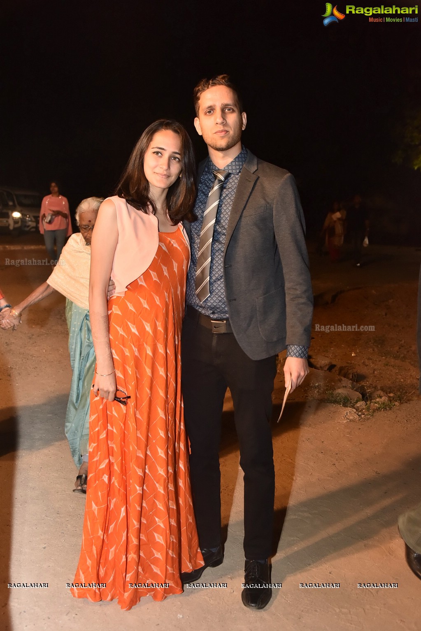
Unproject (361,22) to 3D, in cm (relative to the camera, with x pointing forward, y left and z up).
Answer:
(2400, -647, 1257)

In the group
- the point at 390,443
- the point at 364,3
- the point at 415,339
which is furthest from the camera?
the point at 364,3

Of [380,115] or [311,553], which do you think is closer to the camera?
[311,553]

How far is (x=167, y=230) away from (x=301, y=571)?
6.15 ft

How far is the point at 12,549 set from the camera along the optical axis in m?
3.00

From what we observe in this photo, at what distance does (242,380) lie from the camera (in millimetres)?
2586

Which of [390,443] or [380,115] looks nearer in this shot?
[390,443]

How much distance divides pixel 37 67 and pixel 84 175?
6.18 m

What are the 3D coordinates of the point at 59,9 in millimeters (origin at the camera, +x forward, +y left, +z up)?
(27016, 7298, 14785)

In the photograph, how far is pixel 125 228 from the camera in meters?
2.36

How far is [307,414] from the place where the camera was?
509 centimetres

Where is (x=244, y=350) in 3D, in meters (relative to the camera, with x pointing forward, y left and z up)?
(2.53, -0.15, -0.16)

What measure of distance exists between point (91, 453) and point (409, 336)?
278 inches

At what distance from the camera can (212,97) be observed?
100 inches

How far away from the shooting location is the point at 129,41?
2838cm

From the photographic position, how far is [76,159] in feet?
110

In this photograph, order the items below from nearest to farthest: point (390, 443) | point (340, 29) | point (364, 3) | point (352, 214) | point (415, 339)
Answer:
point (390, 443), point (415, 339), point (352, 214), point (364, 3), point (340, 29)

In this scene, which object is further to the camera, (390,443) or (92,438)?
(390,443)

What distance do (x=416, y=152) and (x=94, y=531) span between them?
19032 mm

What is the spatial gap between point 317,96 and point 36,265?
19.7 m

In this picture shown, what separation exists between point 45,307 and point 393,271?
28.7 ft

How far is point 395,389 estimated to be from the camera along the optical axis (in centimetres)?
604

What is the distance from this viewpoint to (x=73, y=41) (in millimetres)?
29266
